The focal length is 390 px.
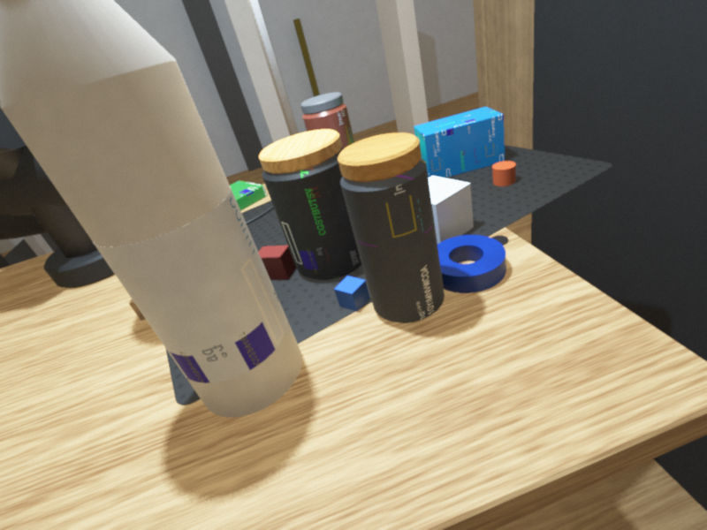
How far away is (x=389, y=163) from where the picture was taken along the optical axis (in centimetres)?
25.9

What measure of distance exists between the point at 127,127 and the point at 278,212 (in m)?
0.206

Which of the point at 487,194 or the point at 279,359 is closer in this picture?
the point at 279,359

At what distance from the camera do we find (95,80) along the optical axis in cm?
17.7

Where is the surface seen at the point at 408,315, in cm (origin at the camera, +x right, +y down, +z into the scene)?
(4.6, 4.2, 32.6)

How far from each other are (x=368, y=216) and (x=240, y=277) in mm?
98

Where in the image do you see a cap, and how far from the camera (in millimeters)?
(504, 173), 500 millimeters

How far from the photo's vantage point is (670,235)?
0.630 meters

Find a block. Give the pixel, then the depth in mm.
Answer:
(352, 293), 356 mm

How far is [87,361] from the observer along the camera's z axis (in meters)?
0.402

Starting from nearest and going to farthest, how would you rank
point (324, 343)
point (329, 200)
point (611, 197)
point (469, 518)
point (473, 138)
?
1. point (469, 518)
2. point (324, 343)
3. point (329, 200)
4. point (473, 138)
5. point (611, 197)

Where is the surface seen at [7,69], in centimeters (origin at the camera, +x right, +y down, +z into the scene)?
(-15.6, -8.8, 17.6)

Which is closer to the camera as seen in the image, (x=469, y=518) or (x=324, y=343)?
(x=469, y=518)

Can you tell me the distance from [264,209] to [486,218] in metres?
0.355

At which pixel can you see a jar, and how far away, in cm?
(393, 224), 28.0 cm

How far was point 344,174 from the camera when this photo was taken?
28.0 cm

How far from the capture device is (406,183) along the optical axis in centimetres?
26.7

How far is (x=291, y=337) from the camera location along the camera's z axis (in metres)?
0.314

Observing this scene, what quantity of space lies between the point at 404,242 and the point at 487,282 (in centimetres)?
10.5

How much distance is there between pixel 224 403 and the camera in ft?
0.947
